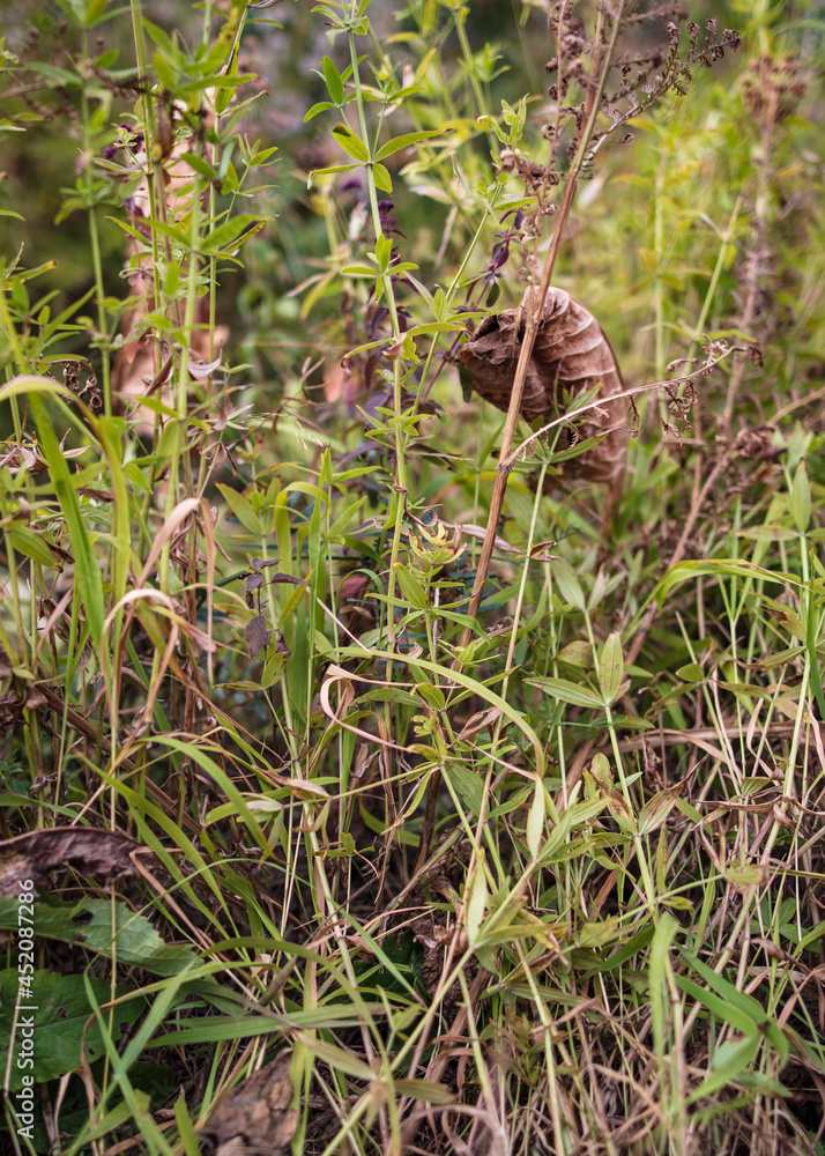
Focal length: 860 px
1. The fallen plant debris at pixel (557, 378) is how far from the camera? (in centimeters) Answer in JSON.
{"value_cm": 46.9}
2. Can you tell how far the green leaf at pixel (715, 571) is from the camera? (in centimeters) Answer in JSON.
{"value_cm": 44.2}
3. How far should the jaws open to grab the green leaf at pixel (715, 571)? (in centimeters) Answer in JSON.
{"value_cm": 0.8}
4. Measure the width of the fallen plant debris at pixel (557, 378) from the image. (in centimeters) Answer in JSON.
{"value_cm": 6.8}
